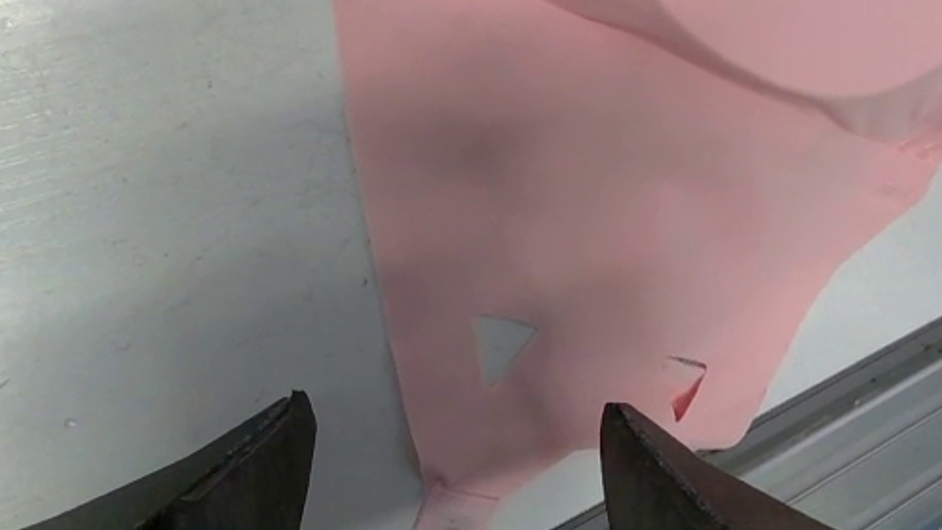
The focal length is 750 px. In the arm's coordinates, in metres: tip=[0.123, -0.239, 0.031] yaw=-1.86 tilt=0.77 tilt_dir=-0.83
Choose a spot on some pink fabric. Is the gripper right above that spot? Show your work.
Pink fabric: pixel (648, 92)
Where the gripper would land: (413, 382)
Offset right in the picture ≈ 0.059 m
Offset up in the picture ≈ 0.065 m
Picture right, in the arm's axes = (cos(yaw), sin(yaw)) = (cos(-1.86), sin(-1.86)) = (-0.285, -0.958)
Picture up, in the arm's axes = (-sin(yaw), cos(yaw)) = (0.958, -0.285)
Move = offset right × picture right + offset up × picture up = 0.059 × (-0.285, -0.958) + 0.065 × (0.958, -0.285) = (0.045, -0.075) m
Target = tip + move = (0.123, -0.239) + (0.045, -0.075) = (0.168, -0.314) m
Length of the move = √(0.045² + (-0.075)²) = 0.087 m
Lined up (within 0.02 m)? 0.087 ≥ 0.02, so no
